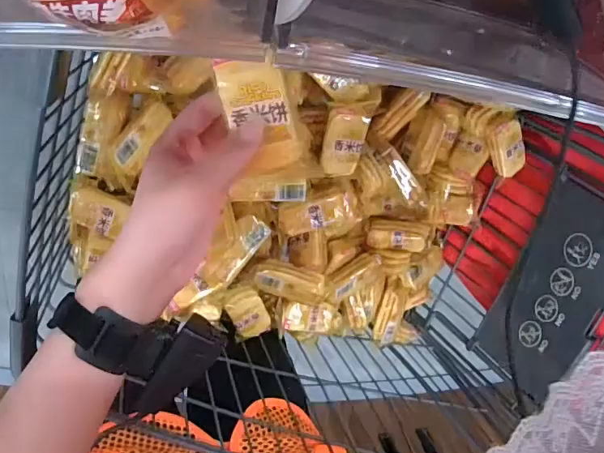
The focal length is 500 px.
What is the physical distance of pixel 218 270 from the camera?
490 mm

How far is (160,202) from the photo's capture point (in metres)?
0.273

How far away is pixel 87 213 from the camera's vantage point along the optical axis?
460 mm

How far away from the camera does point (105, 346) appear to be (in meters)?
0.262

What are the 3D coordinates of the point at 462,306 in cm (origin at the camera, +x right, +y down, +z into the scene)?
(23.5, 11.7, 69.1)

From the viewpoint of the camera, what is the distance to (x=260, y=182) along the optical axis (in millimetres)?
472

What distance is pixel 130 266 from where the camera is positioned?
10.65 inches

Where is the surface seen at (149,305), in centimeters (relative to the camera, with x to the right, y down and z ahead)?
(-8.8, 4.7, 28.0)

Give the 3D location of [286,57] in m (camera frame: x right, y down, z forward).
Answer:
(-0.006, -0.076, 0.217)

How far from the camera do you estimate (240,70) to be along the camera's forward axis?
0.889 feet

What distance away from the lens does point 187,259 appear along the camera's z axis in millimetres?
289

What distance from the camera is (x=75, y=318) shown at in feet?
0.849
